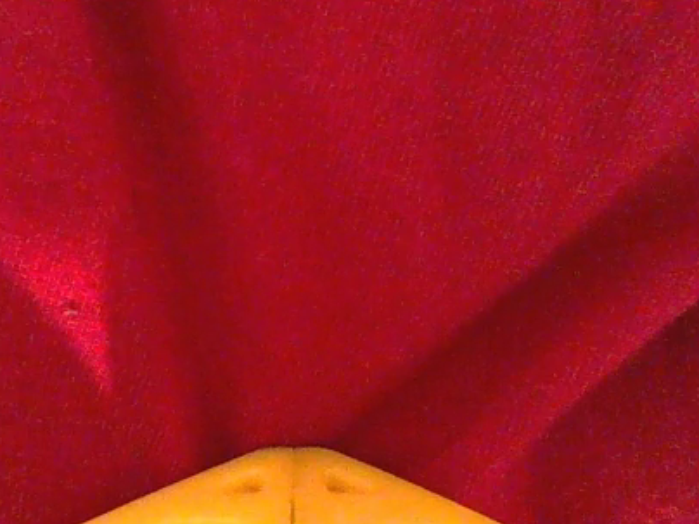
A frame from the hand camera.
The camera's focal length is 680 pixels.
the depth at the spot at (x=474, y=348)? 0.094 metres.
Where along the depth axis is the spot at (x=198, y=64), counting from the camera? Somewhere near 0.081 metres.
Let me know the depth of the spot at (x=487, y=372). I'd estimate 0.094 metres.
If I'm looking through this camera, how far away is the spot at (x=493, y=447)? 0.092 metres, roughly.
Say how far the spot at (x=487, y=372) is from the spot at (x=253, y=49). Close to 0.052 metres.
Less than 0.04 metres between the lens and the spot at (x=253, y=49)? No
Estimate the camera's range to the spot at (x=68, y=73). 0.078 metres from the camera.
